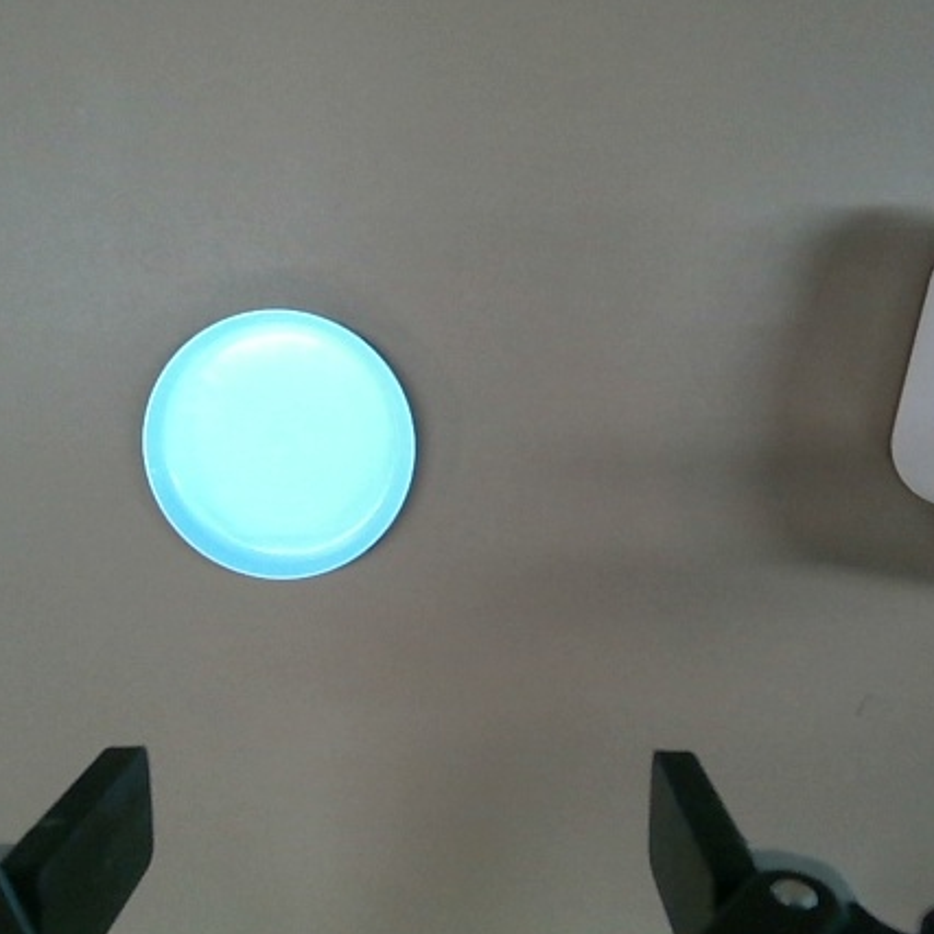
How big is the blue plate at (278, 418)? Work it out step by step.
Physical span ~ 18.7 cm
Edges: (143, 445), (414, 445)
Span in pixels = 414 - 143 = 271 px
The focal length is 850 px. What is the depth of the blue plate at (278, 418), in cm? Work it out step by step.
Distance from the camera = focal length * physical span / span in pixels = 850 * 18.7 / 271 = 58.7 cm
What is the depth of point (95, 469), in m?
0.595
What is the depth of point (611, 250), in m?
0.583
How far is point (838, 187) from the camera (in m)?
0.581
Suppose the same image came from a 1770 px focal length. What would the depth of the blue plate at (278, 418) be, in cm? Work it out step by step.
Distance from the camera = focal length * physical span / span in pixels = 1770 * 18.7 / 271 = 122.1 cm
